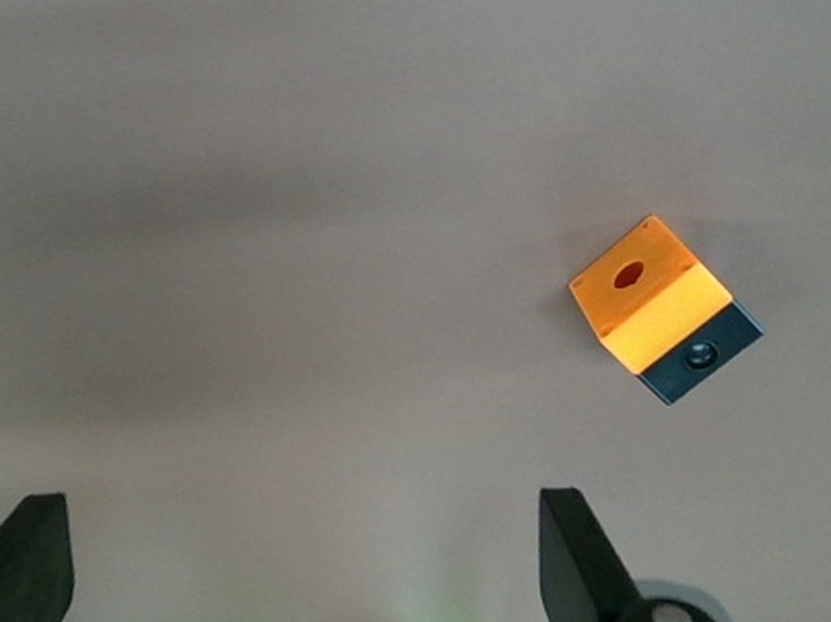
Can you tell me the distance from the gripper's fingers to the orange block at column 652, row 301? [m] Number only. 0.331
